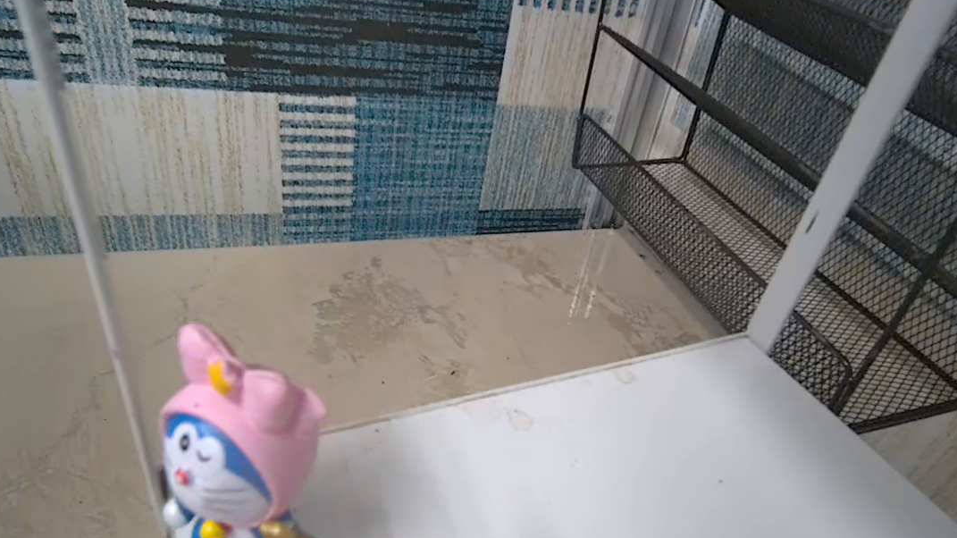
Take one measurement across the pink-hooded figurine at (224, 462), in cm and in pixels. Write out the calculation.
True size ≈ 2.5 cm
Opposite edges: (163, 459), (310, 468)
Apparent size = √((310 - 163)² + (468 - 459)²) = 147 px
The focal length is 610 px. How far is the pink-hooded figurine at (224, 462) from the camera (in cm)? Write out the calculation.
Distance = focal length × true size / apparent size = 610 × 2.5 / 147 = 10.4 cm
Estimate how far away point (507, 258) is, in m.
0.576
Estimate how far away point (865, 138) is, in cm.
17.9
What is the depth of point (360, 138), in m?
0.583
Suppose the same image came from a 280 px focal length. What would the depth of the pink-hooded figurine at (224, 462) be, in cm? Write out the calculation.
Distance = focal length × true size / apparent size = 280 × 2.5 / 147 = 4.8 cm
